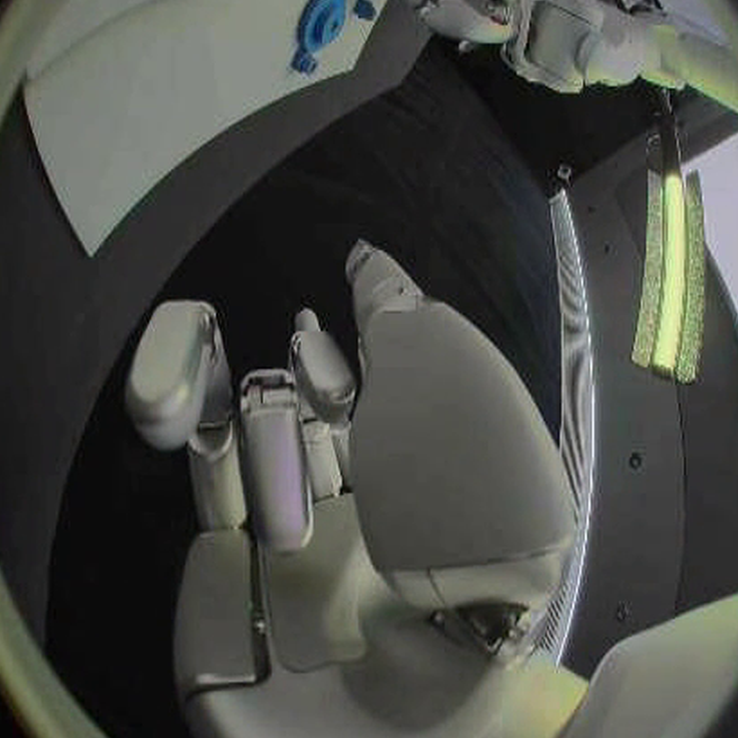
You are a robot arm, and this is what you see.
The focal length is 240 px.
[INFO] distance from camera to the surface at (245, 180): 264 millimeters.
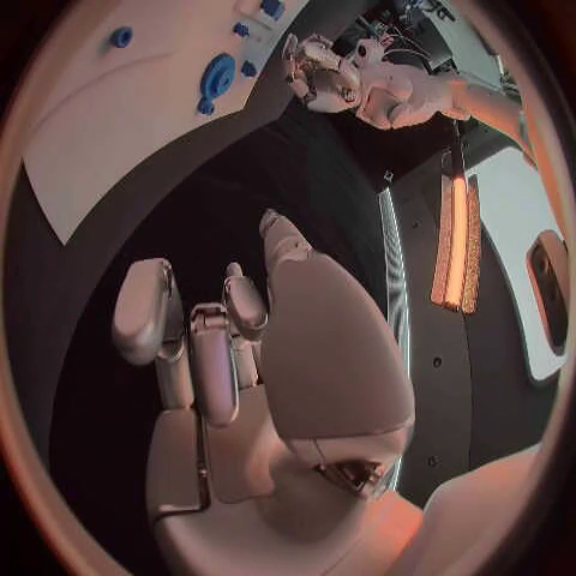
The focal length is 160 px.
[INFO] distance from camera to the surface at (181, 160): 236 millimeters.
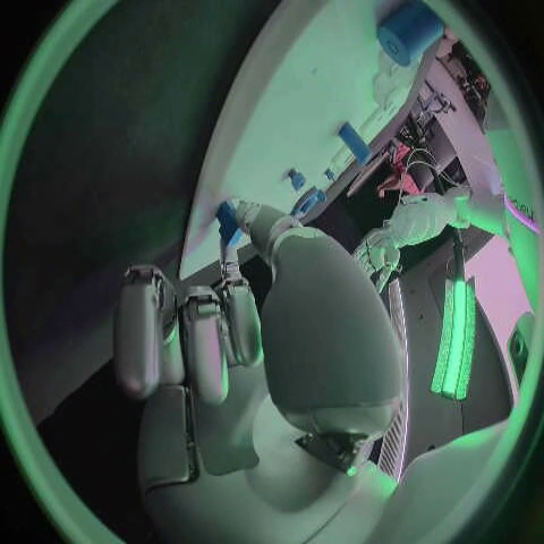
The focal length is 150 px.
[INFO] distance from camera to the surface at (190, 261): 155 millimeters.
